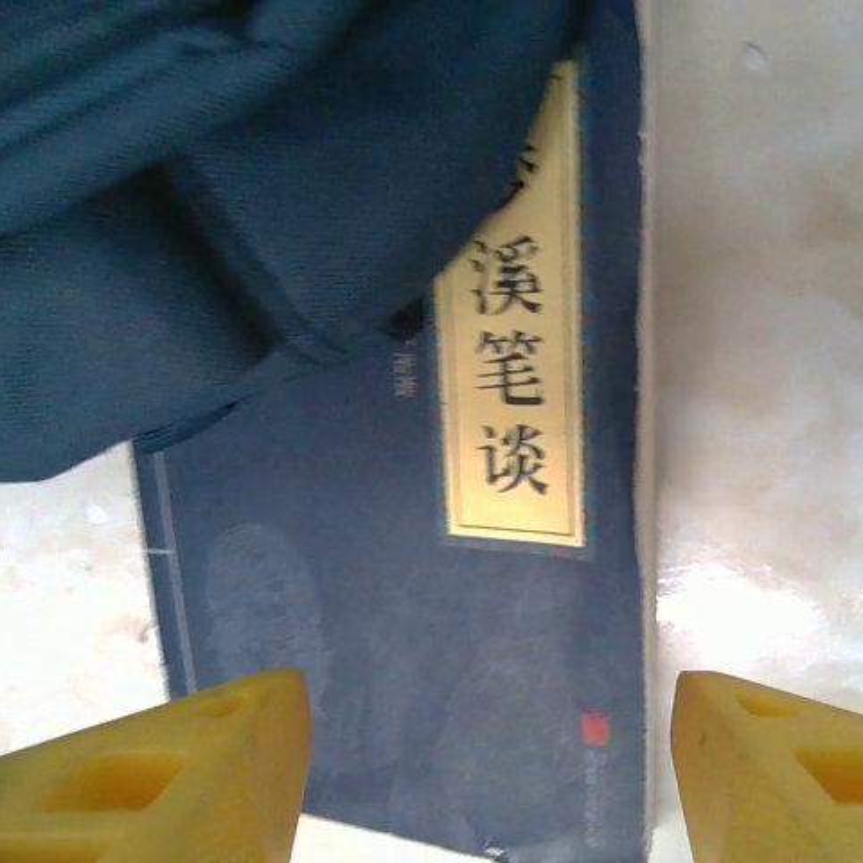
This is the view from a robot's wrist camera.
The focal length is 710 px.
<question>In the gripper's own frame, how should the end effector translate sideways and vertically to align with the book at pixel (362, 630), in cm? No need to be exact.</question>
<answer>left: 3, then down: 4</answer>
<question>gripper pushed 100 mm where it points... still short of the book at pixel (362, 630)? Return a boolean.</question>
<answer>false</answer>
